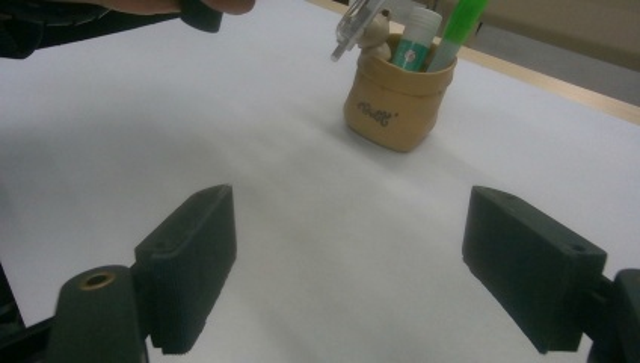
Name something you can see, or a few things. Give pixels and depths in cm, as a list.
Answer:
- tan holder pot (397,102): 26.0 cm
- green marker (461,27): 24.1 cm

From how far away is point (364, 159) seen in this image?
0.286m

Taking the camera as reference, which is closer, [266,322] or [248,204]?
[266,322]

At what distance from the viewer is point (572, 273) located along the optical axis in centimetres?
6.5

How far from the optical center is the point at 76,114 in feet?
1.025

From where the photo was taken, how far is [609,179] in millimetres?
281

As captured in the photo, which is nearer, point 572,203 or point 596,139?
point 572,203

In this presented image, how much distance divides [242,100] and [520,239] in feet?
1.023

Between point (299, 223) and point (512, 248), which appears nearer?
point (512, 248)

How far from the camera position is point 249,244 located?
0.724 ft

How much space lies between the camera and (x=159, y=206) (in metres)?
0.240

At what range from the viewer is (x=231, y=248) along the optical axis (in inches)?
3.73

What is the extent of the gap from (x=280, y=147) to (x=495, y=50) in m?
2.318

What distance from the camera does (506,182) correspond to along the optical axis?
0.898 feet

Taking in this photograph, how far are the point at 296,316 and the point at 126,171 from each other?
182mm

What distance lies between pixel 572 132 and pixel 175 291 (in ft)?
1.301

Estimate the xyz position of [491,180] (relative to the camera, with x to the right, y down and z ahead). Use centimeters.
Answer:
(14.4, -0.1, 27.4)

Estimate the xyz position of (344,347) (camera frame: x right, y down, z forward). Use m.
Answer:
(0.014, 0.090, 0.177)
